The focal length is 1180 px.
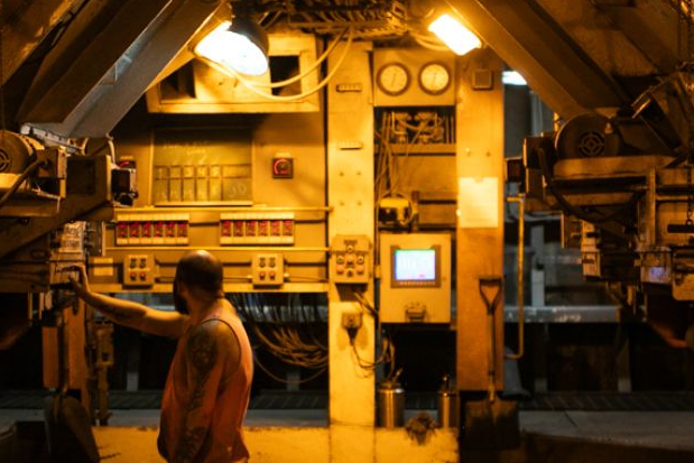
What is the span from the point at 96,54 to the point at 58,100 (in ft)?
1.10

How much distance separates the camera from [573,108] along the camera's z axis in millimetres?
6413

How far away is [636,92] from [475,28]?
1.25 m

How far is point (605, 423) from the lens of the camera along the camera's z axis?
28.1 feet

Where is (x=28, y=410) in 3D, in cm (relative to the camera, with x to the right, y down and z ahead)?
(-267, 150, 968)

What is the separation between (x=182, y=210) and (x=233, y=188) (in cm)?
38

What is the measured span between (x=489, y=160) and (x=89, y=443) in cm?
316

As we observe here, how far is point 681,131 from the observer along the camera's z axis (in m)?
5.01

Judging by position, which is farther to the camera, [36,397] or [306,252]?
[36,397]

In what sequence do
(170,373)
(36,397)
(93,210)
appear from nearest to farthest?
(170,373)
(93,210)
(36,397)

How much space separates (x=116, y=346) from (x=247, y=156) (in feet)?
12.4

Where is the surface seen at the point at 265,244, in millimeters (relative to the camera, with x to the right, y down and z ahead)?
(-540, 90, 7774)

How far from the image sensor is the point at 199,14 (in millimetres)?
6916

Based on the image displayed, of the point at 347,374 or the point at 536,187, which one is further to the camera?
the point at 347,374

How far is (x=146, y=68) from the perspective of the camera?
6993 millimetres

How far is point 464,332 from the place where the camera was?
25.3 ft

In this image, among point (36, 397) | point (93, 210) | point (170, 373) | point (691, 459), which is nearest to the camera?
point (170, 373)

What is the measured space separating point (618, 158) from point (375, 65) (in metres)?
3.05

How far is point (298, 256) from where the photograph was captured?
7.75 metres

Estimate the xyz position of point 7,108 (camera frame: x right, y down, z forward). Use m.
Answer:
(-1.79, -0.65, 6.19)

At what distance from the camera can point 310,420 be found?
8230 millimetres

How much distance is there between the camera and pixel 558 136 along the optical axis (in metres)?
5.27

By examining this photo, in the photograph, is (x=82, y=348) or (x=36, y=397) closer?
(x=82, y=348)
